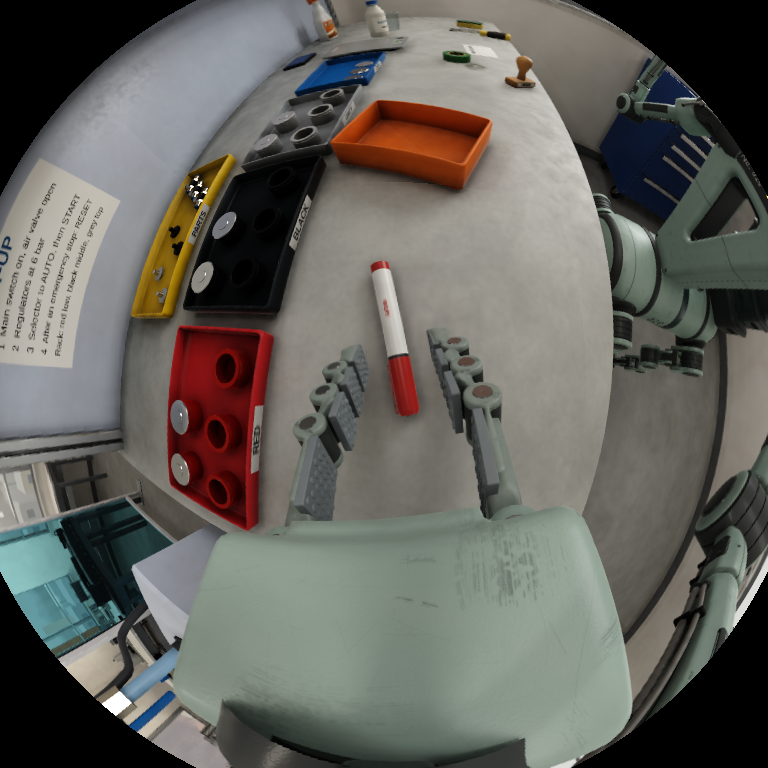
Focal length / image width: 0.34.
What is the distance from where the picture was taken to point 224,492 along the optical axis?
24.2cm

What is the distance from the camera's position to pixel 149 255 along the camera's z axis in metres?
0.275

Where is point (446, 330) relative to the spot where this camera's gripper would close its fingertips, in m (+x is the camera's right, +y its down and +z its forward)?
(0.029, -0.021, -0.002)

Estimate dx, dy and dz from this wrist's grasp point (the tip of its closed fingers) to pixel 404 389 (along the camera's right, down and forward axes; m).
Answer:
(0.008, 0.015, 0.052)

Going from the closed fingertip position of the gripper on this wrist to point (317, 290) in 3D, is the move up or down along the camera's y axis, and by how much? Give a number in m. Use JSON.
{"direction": "up", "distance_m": 0.081}

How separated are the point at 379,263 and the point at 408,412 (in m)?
0.130

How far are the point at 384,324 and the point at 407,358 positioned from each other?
0.112 feet

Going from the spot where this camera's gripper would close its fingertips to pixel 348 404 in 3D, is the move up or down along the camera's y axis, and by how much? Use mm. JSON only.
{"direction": "down", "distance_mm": 20}

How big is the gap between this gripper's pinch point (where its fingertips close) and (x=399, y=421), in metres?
0.083

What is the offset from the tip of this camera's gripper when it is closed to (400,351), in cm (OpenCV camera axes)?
(0.5, -1.5, 5.5)

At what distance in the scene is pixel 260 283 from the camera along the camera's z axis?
0.236 metres

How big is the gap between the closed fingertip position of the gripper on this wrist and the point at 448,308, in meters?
0.099

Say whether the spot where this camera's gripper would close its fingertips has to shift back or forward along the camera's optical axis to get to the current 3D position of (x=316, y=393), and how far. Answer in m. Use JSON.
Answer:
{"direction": "back", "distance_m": 0.030}

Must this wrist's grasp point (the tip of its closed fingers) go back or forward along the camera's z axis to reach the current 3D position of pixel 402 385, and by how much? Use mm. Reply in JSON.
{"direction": "forward", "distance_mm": 53}

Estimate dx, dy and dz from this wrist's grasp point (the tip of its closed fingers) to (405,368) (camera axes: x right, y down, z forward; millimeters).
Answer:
(9, -2, 54)

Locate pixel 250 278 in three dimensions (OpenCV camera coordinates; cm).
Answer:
(-13.4, -10.6, 22.0)

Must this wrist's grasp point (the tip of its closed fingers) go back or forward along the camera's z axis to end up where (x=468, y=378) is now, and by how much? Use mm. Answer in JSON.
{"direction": "back", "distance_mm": 46}

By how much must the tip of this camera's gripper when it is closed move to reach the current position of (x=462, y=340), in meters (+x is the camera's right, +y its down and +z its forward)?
(0.033, -0.012, -0.020)

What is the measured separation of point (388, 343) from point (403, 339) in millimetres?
13

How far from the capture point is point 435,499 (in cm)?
21.2
